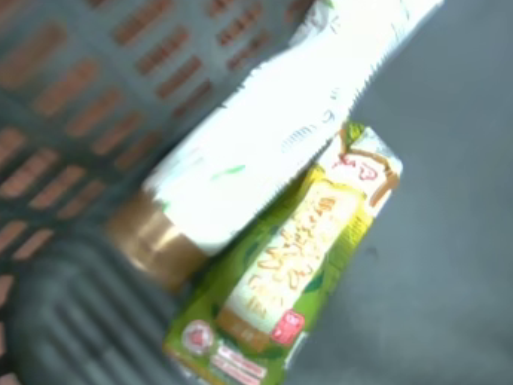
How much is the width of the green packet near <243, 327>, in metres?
The green packet near <243, 327>: about 0.048 metres.

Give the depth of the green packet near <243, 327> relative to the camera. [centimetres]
20.5 centimetres or so.

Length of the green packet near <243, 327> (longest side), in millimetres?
139 millimetres end to end.

